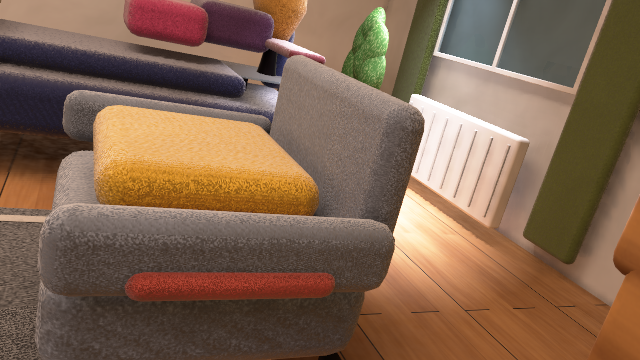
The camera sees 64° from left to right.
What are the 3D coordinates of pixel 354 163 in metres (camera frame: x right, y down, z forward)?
(0.081, -0.039, 1.202)

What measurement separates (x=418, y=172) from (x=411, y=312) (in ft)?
5.252

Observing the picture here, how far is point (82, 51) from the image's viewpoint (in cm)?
224.8

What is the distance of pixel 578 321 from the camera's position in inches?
85.67

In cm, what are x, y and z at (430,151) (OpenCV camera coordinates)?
(71.0, -18.3, 329.8)

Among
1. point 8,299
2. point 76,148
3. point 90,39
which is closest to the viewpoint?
point 8,299

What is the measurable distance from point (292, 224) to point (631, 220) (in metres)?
0.736

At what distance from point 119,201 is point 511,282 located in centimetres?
194.4

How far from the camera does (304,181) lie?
46.58 inches

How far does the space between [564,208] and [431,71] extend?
1620 millimetres

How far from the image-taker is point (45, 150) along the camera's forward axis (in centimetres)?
260.4

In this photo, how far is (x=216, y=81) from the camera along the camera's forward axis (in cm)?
249.8

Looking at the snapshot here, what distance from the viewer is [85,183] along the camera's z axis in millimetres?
1307

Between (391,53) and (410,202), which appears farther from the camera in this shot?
(391,53)

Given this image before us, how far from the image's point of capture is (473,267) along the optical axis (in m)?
2.462

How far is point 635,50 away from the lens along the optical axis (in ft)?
7.377

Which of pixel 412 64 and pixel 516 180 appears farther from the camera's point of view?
pixel 412 64

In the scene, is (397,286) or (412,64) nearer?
(397,286)

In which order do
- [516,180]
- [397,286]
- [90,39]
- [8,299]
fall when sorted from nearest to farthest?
[8,299] → [397,286] → [90,39] → [516,180]

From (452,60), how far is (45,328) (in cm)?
303.1

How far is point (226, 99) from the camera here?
2.551 meters

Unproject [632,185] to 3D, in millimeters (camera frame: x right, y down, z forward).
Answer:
(1434, 25, 2354)

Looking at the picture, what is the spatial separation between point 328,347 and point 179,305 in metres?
0.382
